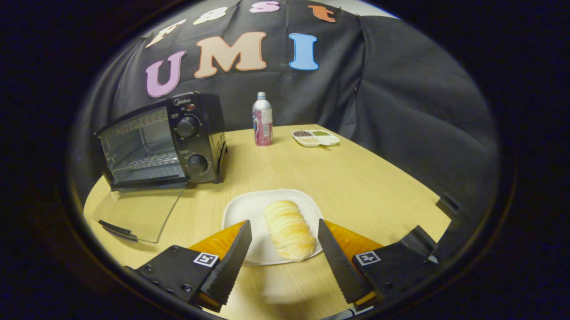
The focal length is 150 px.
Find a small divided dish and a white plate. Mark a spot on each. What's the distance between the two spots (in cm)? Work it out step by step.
Small divided dish: pixel (317, 138), depth ≈ 49.9 cm
White plate: pixel (243, 214), depth ≈ 21.0 cm
Gap in the image plane ≈ 26.3 cm
Depth gap = 49.9 − 21.0 = 28.9 cm
Total distance = √(gap in the image plane² + depth gap²) = √(26.3² + 28.9²) = 39.1 cm
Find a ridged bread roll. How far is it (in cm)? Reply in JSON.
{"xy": [288, 229], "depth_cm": 15.9}
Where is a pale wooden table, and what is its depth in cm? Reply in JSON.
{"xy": [356, 177], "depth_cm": 32.3}
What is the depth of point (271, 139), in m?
0.48
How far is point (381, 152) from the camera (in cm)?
69.1
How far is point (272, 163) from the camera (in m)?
0.37
